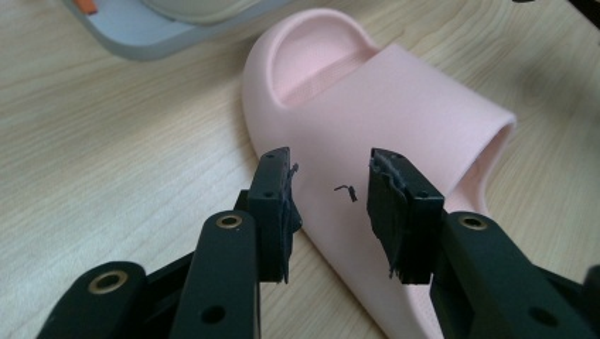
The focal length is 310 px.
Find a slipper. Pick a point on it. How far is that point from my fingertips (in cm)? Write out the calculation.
Where the fingertips would meet: pixel (326, 189), depth: about 11.4 cm
Slipper: pixel (344, 96), depth: about 14.7 cm
Forward = object depth - fingertip depth = 14.7 - 11.4 = 3.3 cm
Right of the fingertips: about 1.2 cm
Down from the fingertips: about -4.2 cm
Straight-line distance = sqrt(forward^2 + right^2 + down^2) = sqrt(3.3^2 + 1.2^2 + (-4.2)^2) = 5.5 cm
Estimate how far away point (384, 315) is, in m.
0.144
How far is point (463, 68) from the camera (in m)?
0.282
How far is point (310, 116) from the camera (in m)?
0.147
